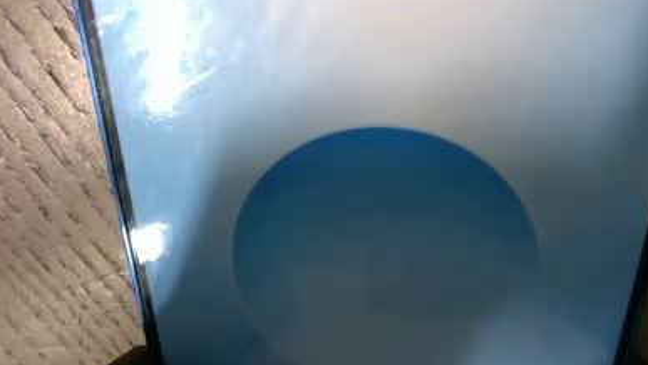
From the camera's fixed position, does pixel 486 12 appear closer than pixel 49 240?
Yes

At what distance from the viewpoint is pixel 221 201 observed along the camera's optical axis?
77mm

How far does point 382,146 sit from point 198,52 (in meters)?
0.026

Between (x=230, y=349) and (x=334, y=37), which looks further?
(x=230, y=349)

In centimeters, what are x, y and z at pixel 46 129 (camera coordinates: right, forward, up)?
(-4.1, 8.6, 0.8)

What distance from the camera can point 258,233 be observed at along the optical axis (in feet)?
0.254

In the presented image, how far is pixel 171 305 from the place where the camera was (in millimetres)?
85

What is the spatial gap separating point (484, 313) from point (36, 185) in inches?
2.83

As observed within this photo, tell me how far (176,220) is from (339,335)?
0.029 metres

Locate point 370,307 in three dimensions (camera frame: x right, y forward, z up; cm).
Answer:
(0.7, 8.0, -1.8)

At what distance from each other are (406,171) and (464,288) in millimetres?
20

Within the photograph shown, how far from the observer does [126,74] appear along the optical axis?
0.073 meters

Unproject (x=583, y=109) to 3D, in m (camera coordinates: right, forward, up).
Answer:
(0.033, 0.065, 0.009)

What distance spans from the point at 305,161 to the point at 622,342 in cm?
5.5

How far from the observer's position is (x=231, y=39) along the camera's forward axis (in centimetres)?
6.8

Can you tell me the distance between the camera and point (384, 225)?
7.4 centimetres

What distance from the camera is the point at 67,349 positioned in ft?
0.344

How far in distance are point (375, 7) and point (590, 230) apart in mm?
41

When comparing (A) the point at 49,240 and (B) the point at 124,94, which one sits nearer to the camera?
(B) the point at 124,94

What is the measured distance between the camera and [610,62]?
0.205ft

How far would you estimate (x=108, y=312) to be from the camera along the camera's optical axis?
3.92 inches
